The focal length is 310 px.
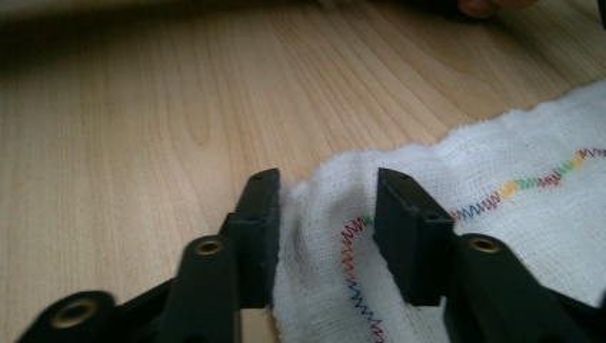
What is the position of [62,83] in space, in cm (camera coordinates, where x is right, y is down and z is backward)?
(-10.8, -3.9, -13.8)

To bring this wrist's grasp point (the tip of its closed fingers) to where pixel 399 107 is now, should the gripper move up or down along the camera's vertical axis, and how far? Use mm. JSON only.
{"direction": "up", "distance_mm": 35}

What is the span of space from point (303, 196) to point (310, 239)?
2.4cm

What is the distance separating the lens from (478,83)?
0.150 meters

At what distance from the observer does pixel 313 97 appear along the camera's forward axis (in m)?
0.141

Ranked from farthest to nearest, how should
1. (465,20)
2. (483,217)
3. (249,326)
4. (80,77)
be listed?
(465,20) → (80,77) → (483,217) → (249,326)

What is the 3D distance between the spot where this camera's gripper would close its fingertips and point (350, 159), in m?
0.015

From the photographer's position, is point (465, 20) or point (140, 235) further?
point (465, 20)

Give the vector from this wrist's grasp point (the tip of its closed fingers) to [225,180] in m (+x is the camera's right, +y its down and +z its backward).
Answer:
(-0.039, -0.003, -0.008)

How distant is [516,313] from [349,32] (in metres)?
0.150

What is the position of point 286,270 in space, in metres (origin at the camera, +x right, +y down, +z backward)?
(-0.005, 0.029, -0.089)

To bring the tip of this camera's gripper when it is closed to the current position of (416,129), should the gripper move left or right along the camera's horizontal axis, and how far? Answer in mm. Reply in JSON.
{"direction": "right", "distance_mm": 41}

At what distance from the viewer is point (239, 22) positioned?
0.163 m

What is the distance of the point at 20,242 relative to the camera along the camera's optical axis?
0.349 ft

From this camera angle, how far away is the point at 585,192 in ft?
0.415

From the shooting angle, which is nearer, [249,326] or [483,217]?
[249,326]

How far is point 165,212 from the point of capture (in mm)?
113

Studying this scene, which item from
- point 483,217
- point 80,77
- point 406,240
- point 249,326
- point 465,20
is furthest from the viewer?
point 465,20

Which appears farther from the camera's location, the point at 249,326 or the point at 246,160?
the point at 246,160

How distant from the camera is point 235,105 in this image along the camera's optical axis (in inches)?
5.41

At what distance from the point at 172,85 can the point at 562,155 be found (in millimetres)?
175

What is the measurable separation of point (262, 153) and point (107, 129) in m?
0.066

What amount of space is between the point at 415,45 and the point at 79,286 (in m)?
0.177

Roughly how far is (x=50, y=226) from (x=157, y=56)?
3.42 inches

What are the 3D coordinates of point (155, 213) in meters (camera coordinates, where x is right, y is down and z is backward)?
(-0.054, 0.015, -0.113)

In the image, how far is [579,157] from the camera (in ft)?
0.440

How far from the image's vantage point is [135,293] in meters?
0.100
